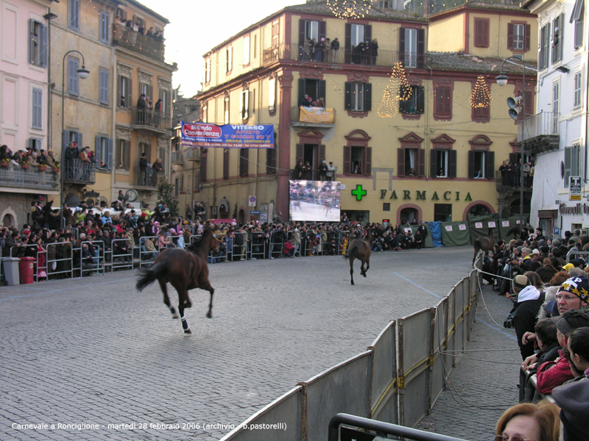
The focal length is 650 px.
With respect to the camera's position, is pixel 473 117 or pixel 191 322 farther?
pixel 473 117

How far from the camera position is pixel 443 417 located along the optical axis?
7.61m

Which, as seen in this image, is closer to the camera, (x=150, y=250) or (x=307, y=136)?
(x=150, y=250)

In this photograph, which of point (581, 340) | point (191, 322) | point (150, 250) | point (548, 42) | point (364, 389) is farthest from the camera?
point (548, 42)

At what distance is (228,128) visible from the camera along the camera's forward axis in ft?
119

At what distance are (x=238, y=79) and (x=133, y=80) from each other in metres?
11.9

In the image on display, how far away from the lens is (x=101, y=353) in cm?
950

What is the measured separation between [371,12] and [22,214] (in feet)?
93.9

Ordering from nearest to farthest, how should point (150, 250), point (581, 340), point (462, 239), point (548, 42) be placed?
1. point (581, 340)
2. point (150, 250)
3. point (548, 42)
4. point (462, 239)

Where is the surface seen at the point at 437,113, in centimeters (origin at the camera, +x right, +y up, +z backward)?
(1008, 754, -4597)

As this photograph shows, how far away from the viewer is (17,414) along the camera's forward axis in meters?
6.47

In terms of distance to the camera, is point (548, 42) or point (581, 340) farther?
point (548, 42)

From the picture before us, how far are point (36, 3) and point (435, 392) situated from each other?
1119 inches

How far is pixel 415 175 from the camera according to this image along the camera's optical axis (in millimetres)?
45438

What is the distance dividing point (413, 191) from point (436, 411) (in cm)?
3803

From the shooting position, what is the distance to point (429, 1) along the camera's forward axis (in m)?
57.1

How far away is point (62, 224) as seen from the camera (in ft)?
78.9

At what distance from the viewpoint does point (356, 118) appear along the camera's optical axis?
44625 millimetres

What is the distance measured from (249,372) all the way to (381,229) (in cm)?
3188

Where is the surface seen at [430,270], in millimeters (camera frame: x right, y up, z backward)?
(5406, -2007, -26000)

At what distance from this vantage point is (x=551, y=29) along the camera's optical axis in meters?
31.6

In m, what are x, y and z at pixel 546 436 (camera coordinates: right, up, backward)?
(1.07, -0.92, -2.77)

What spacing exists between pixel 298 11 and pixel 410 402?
39.8 metres
